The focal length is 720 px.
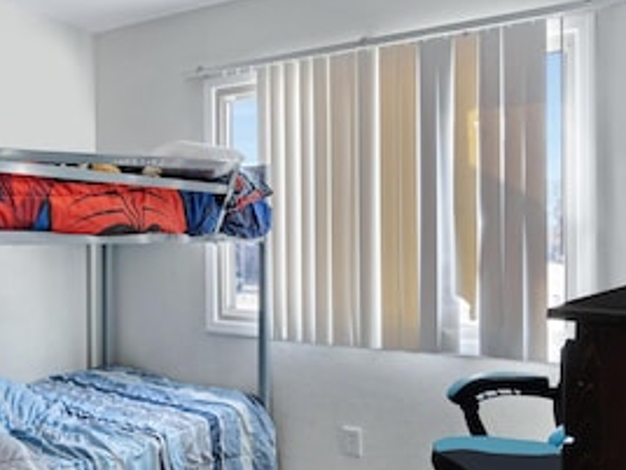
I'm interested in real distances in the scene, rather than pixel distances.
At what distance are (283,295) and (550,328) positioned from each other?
106cm

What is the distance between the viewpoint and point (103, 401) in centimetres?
299

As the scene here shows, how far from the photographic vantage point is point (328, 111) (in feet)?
10.3

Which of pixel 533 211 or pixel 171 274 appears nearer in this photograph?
pixel 533 211

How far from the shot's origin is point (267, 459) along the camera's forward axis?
10.3ft

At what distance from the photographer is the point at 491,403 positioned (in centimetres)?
293

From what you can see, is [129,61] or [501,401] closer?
[501,401]

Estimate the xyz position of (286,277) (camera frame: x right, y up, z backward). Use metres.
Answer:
(-0.13, -0.19, -3.26)

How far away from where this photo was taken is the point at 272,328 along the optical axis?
3299 millimetres

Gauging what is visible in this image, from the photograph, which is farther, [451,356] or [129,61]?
[129,61]

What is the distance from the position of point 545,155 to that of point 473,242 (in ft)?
1.30

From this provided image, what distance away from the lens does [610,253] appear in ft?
9.07

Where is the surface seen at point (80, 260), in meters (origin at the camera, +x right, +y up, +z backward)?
(-1.22, -0.13, -3.61)

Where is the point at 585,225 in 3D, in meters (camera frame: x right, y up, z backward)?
(0.92, 0.03, -2.79)

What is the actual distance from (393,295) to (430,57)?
3.10 ft

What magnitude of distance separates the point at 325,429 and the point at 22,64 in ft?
7.27

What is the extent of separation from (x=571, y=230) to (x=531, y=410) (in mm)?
672

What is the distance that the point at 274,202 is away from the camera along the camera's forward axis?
3.28 metres

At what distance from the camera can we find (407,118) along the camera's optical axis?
300 cm

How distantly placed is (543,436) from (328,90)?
1.58 m

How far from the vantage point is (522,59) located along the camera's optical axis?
2816mm
